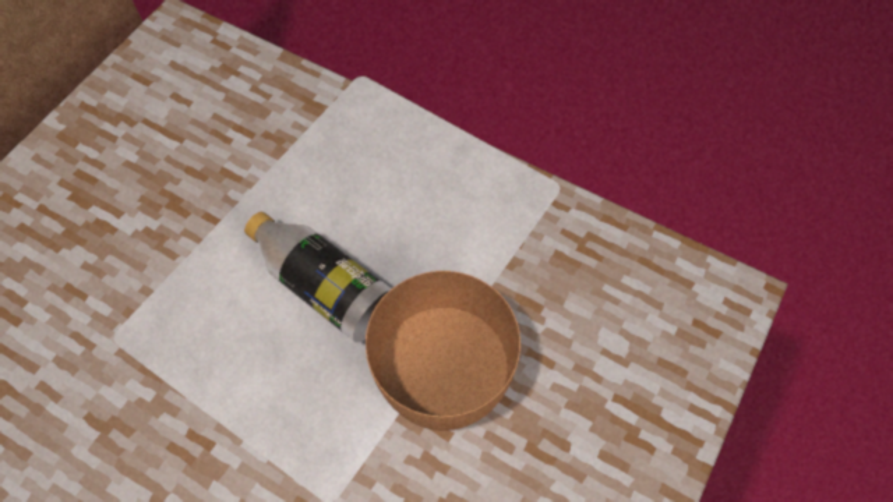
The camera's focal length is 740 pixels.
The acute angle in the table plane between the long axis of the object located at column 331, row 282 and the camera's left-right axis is 39°.
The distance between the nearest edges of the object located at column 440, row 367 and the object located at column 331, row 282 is 0.4 in.
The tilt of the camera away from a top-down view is 27°.
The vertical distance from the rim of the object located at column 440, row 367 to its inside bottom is 2.8 in.
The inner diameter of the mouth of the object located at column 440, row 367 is 5.3 in.
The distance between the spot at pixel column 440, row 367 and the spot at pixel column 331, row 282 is 5.3 in.
